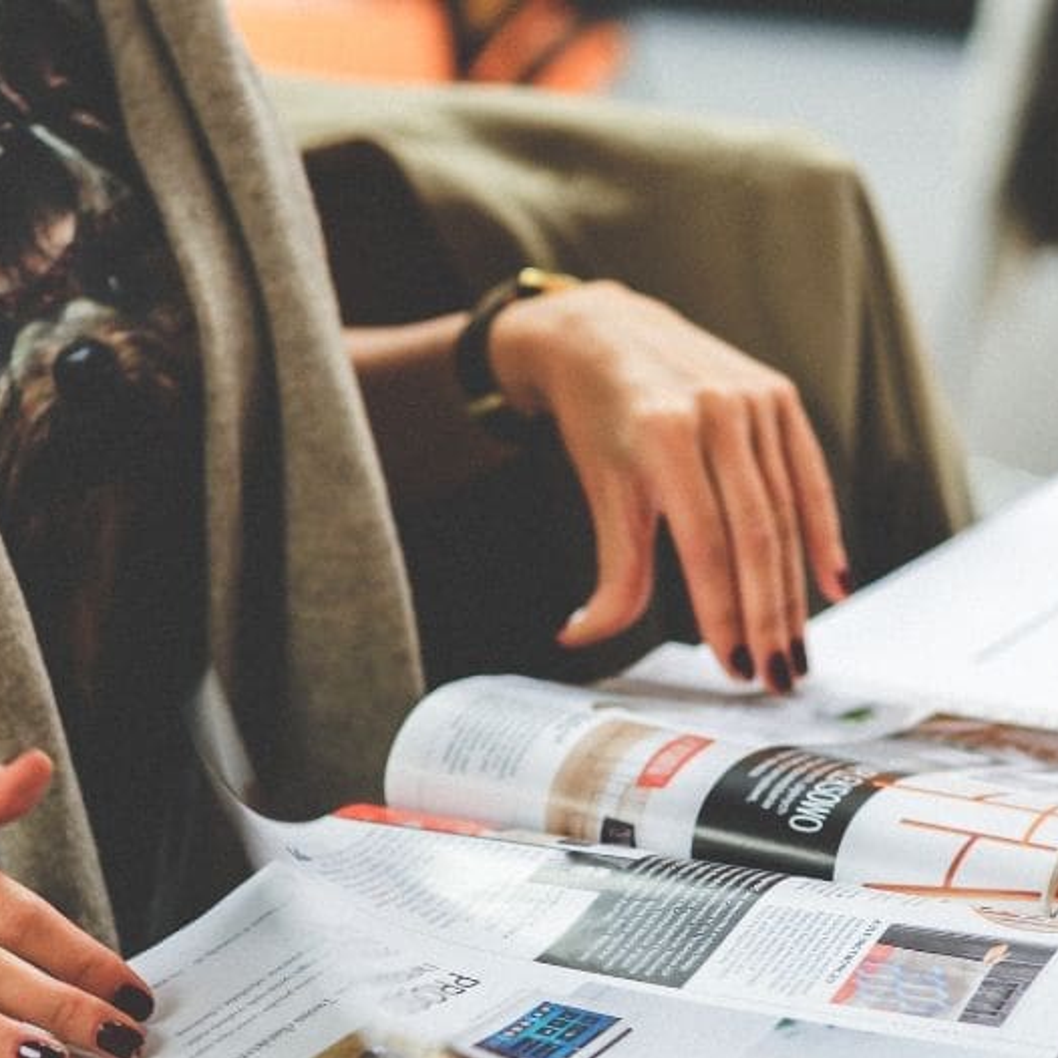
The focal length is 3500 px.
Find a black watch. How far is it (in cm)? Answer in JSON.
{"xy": [479, 357], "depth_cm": 140.9}
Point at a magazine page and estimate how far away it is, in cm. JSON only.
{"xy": [578, 1056], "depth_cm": 95.4}
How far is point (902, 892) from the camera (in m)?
1.03
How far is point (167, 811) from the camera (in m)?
1.35
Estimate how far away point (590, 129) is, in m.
1.66
